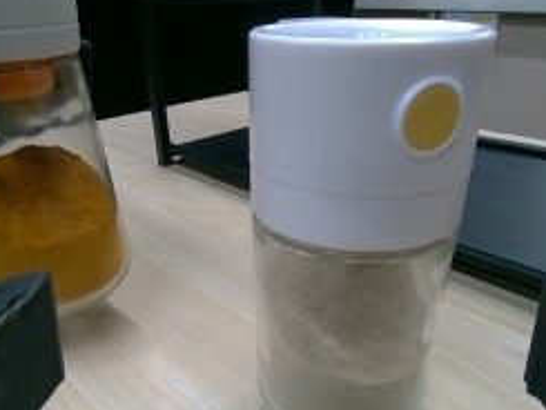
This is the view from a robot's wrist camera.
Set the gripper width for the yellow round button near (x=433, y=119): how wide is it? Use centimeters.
1.4 cm
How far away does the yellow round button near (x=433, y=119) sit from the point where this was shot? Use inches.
4.3 in
